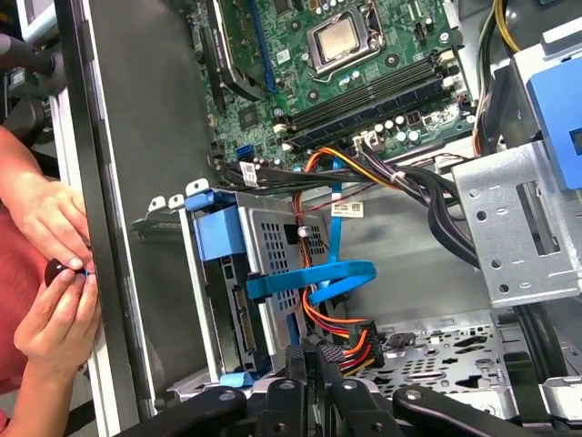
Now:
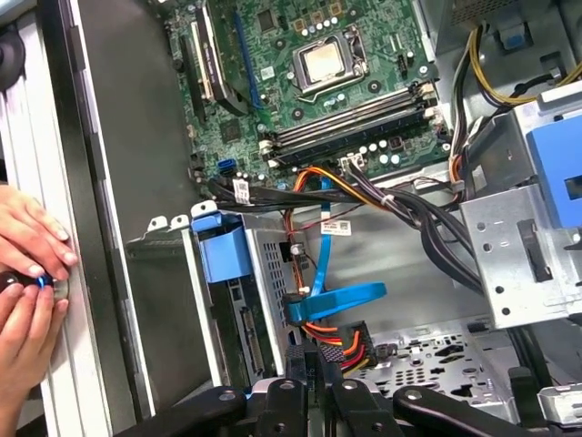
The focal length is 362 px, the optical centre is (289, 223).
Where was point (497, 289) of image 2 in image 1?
[494, 263]
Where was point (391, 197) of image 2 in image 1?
[402, 173]
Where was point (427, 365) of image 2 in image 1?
[441, 355]
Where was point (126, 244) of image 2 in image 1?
[132, 225]
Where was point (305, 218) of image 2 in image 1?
[320, 201]
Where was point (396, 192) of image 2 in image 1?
[409, 169]
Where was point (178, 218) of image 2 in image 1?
[175, 198]
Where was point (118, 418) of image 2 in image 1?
[122, 391]
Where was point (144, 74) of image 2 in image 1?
[162, 66]
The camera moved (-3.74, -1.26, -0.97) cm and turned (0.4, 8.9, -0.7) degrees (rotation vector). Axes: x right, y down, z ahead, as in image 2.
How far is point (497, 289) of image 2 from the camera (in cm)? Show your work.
Same point in image 1: (494, 263)
Lens distortion: small
With the camera's turn undone = (494, 263) rotated by (-0.4, -8.9, 0.7) degrees = (425, 265)
Shift in x = 425 - 497 = -72 px
Pixels from centre = 425 - 289 = 136 px
Depth = (focal length · move right - pixels from centre · move ahead) / shift = (362 · (-3.74) - 136 · (-0.97)) / (-72) = (-1353.88 - (-131.92)) / (-72) = -1221.96 / (-72) = 17.0 cm
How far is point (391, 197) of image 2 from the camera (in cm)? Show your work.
Same point in image 1: (402, 173)
Lens distortion: small
With the camera's turn undone = (402, 173) rotated by (-0.4, -8.9, 0.7) degrees = (343, 178)
Shift in x = 343 - 391 = -48 px
Pixels from centre = 343 - 289 = 54 px
Depth = (focal length · move right - pixels from centre · move ahead) / shift = (362 · (-3.74) - 54 · (-0.97)) / (-48) = (-1353.88 - (-52.38)) / (-48) = -1301.5 / (-48) = 27.1 cm
